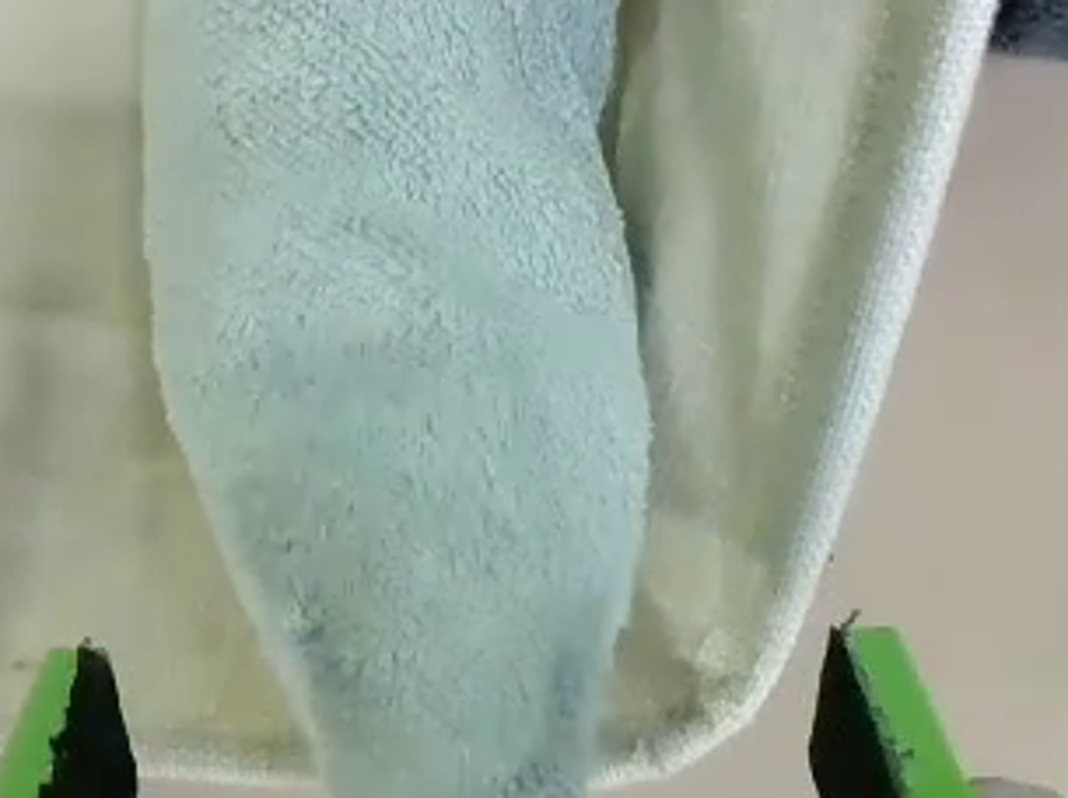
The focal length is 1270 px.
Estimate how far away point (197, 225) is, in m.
0.17
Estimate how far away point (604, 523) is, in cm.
15.9
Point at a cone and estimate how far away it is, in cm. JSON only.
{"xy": [390, 351], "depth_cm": 15.6}
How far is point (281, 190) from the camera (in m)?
0.16
